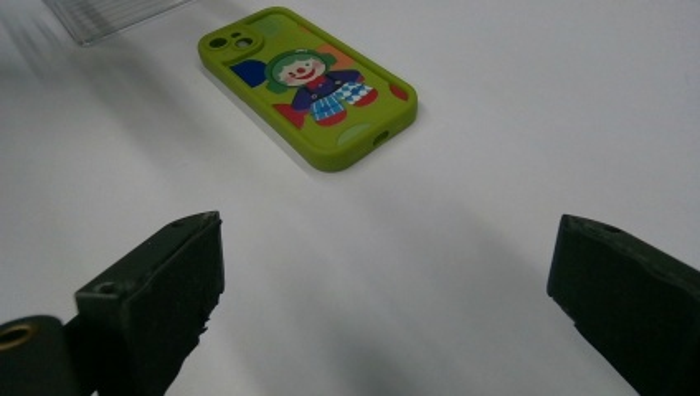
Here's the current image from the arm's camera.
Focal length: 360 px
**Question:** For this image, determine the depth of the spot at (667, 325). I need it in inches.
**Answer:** Around 2.4 in.

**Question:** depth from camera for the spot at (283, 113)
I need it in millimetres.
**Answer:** Around 204 mm.

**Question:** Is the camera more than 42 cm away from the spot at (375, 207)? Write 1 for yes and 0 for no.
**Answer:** 0

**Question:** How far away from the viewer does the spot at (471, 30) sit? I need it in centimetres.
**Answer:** Around 26.2 cm.

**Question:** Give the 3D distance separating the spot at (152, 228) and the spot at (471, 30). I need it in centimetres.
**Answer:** Around 24.8 cm.

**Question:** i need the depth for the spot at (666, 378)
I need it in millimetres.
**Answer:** Around 62 mm.

